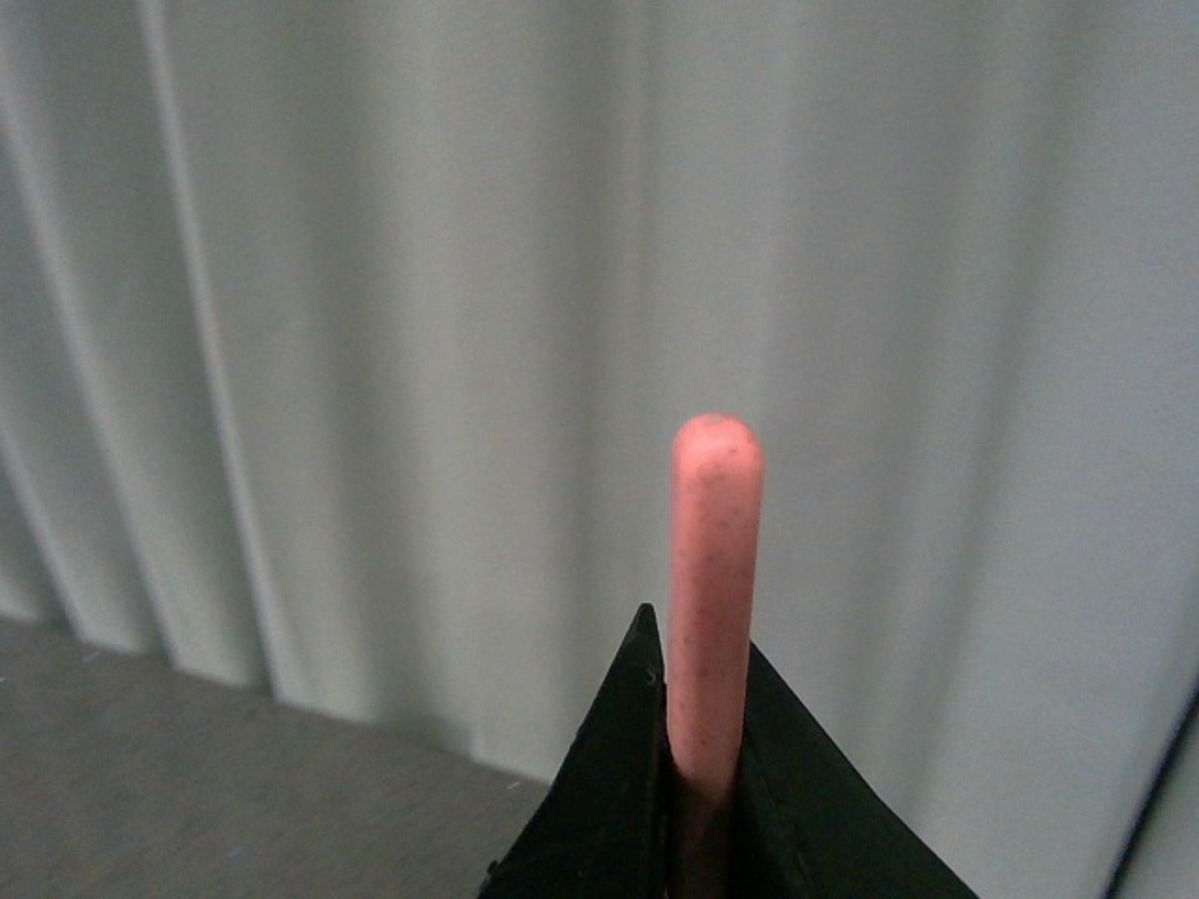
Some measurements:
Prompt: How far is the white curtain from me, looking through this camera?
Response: 49.8 cm.

